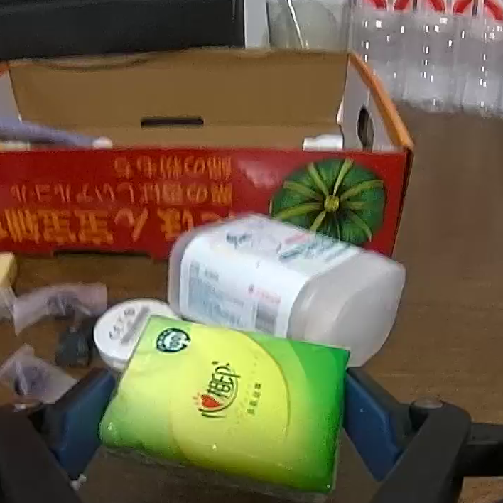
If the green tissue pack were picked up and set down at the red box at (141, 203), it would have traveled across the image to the left.
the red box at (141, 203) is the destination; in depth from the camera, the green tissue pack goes farther
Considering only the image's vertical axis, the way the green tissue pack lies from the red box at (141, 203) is down.
